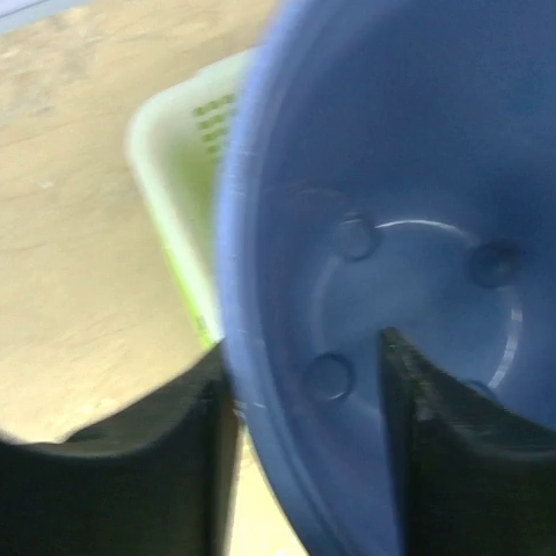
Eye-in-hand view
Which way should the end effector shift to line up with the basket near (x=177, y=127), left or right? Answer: For the basket near (x=177, y=127), it's left.
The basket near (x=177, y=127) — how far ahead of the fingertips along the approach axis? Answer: Still 20.6 centimeters.
